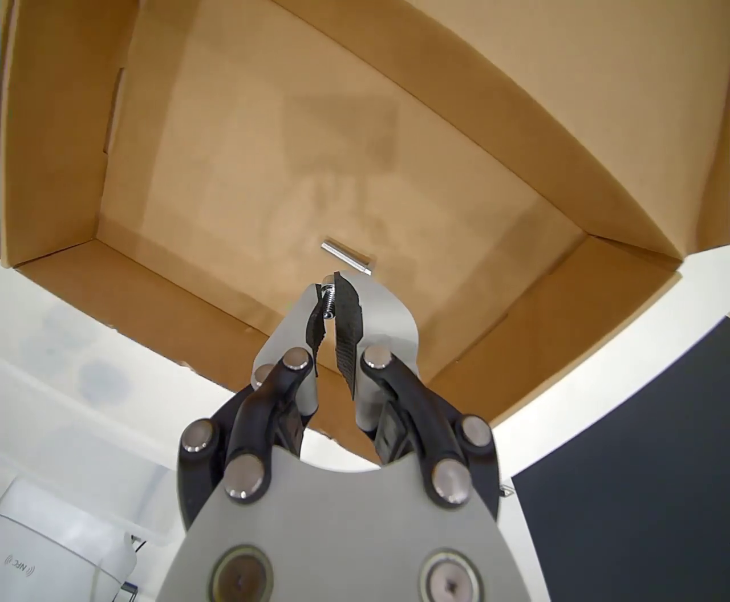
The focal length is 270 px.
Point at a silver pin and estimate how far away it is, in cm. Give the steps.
Pixel: (345, 259)
Edge pixels: (323, 242), (371, 273)
Apparent span = sqrt((371 - 323)**2 + (273 - 242)**2) = 57 px
True span ~ 4.0 cm
Distance = focal length * true span / apparent span = 270 * 4.0 / 57 = 18.9 cm
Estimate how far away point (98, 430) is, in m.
0.354
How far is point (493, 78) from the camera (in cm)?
9.5
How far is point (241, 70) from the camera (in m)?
0.152
